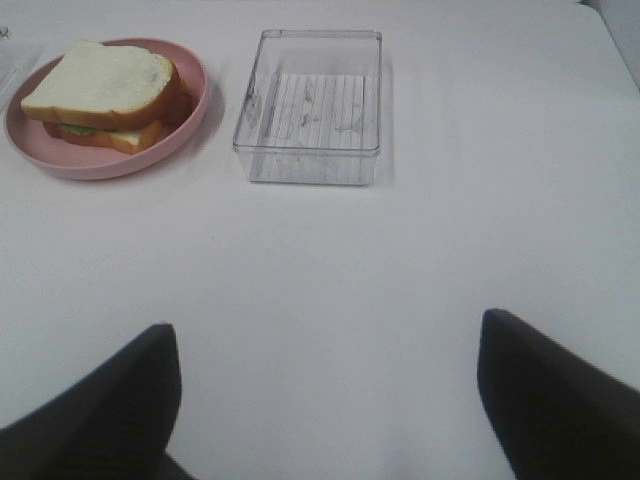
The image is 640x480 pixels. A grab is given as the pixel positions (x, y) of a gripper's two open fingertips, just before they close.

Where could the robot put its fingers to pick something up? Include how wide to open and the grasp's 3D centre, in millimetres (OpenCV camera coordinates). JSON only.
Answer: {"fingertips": [[238, 86], [278, 91]], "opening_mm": 45, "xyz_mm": [-66, -140, 532]}

